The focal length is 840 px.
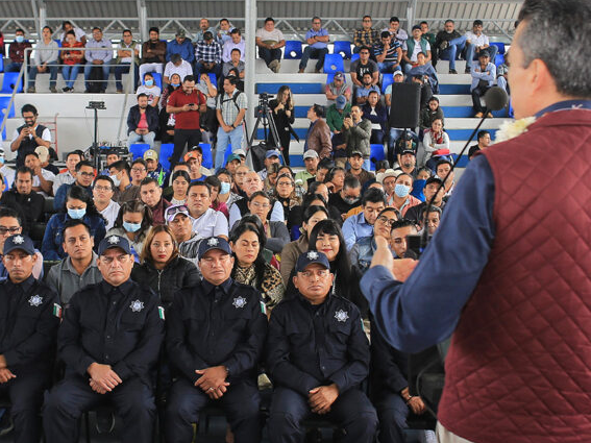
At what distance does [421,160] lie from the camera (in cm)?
1264

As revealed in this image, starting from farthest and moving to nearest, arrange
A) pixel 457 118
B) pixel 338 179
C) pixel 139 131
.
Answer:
pixel 457 118
pixel 139 131
pixel 338 179

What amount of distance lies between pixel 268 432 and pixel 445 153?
344 inches

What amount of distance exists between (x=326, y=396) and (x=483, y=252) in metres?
2.91

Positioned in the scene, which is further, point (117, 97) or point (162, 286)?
point (117, 97)

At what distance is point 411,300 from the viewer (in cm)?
157

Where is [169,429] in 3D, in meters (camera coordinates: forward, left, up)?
(4.24, 0.64, -1.06)

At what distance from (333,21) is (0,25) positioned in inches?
289

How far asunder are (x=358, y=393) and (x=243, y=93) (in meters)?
8.62

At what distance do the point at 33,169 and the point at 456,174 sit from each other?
565 cm

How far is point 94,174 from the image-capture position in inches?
320

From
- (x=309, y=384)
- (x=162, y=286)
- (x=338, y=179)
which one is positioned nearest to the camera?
(x=309, y=384)

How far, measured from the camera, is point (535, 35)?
1625mm

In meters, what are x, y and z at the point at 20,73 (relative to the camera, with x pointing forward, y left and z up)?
(14.81, 4.99, 2.69)

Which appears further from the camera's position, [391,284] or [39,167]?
[39,167]

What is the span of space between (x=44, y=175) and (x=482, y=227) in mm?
8868

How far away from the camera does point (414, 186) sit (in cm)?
999

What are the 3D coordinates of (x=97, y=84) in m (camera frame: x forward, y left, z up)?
(14.88, 3.58, 2.47)

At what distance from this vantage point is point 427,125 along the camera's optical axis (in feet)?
43.2

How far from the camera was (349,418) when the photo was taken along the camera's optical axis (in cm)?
424

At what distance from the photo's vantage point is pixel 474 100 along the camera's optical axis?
1488 centimetres

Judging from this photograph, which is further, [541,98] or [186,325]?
[186,325]

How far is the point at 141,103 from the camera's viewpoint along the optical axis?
41.5 feet
